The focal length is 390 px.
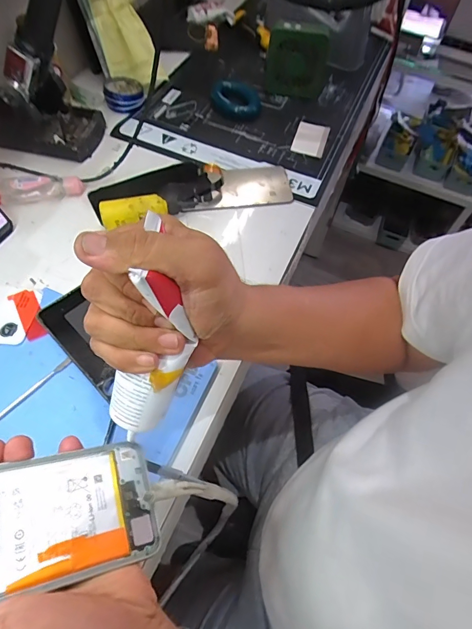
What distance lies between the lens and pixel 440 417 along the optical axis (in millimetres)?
271

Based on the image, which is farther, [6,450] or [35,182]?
[35,182]

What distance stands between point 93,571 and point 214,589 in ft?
1.253

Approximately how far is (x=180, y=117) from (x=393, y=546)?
0.632 meters

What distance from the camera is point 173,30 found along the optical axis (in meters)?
0.738

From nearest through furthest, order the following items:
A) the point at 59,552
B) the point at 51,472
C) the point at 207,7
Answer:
the point at 59,552
the point at 51,472
the point at 207,7

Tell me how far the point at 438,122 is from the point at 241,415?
1.334 m

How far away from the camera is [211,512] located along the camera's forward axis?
1.009 metres

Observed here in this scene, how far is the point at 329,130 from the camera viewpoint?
24.50 inches

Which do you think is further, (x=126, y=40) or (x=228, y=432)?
(x=126, y=40)

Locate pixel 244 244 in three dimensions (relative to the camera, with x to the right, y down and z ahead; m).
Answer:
(0.011, -0.090, 0.505)

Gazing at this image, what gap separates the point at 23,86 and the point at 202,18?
0.460 m

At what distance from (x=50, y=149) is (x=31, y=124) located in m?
0.038

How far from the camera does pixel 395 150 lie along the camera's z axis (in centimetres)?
130.2

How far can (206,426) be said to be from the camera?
1.271 feet

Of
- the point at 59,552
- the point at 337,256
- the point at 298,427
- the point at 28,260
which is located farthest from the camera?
the point at 337,256

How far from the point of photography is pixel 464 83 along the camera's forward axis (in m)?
1.176

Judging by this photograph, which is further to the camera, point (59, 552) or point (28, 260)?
point (28, 260)

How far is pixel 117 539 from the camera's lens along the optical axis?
0.242 metres

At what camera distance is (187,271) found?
0.205 m

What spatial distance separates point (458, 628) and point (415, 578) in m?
0.032

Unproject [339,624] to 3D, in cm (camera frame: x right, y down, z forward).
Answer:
(7.3, 21.9, 27.5)

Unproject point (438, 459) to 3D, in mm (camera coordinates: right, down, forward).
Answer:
(130, 94, 251)
